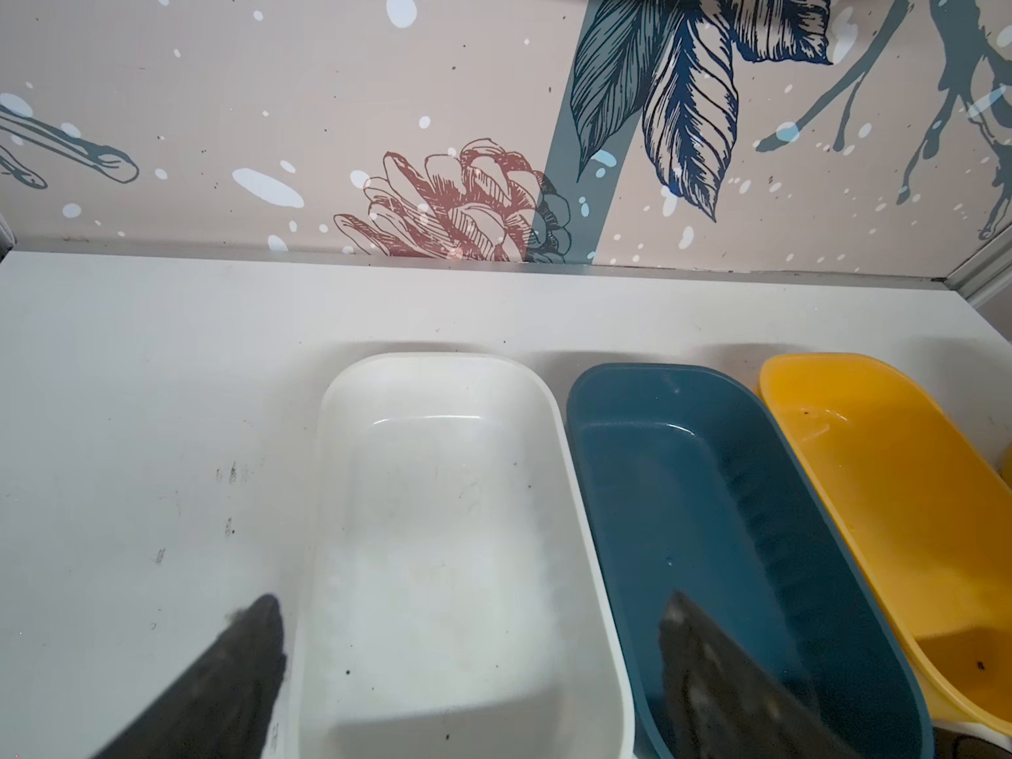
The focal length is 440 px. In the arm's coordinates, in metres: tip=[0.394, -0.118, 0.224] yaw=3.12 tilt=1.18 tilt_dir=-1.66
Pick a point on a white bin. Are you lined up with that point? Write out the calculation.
White bin: at (456, 653)
Going straight down, the gripper lands at: (411, 709)
Gap right in the picture ≈ 0.025 m
Gap up in the picture ≈ 0.026 m
Picture right, in the arm's axes = (cos(yaw), sin(yaw)) = (cos(3.12), sin(3.12)) = (-1.000, 0.022)
Picture up, in the arm's axes = (-sin(yaw), cos(yaw)) = (-0.022, -1.000)
Move = gap right · picture right + gap up · picture up = 0.025 · (-1.000, 0.022) + 0.026 · (-0.022, -1.000) = (-0.026, -0.025) m
New position = tip + move = (0.394, -0.118) + (-0.026, -0.025) = (0.368, -0.143) m
Distance to move = √((-0.026)² + (-0.025)²) = 0.036 m
Lined up (within 0.02 m)? 0.036 ≥ 0.02, so no
